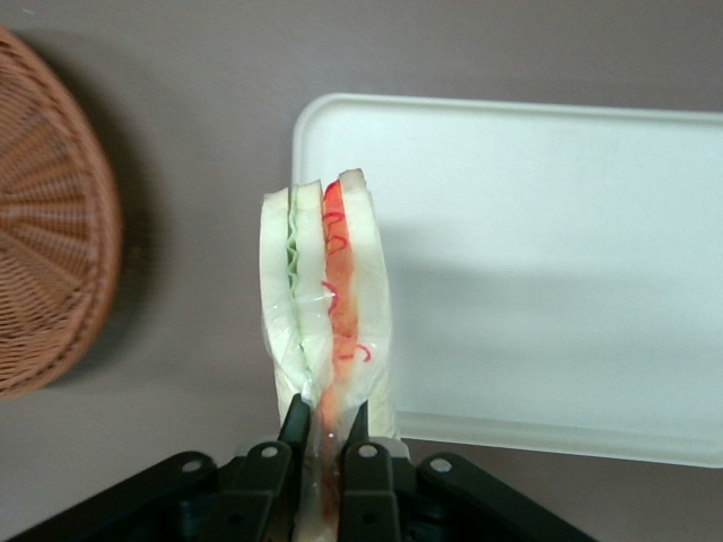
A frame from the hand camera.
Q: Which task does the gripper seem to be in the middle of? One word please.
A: Pick-and-place
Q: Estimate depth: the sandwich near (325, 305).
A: approx. 0.145 m
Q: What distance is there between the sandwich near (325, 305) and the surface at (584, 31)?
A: approx. 0.286 m
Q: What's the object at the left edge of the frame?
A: It's a round brown woven wicker item, likely a basket.
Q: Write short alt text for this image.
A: A black gripper holds a wrapped sandwich beside a white tray and a brown wicker basket on a grey surface.
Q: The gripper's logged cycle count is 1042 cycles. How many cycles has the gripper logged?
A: 1042 cycles
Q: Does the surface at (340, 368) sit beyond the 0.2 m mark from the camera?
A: no
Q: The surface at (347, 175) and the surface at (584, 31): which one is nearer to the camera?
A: the surface at (347, 175)
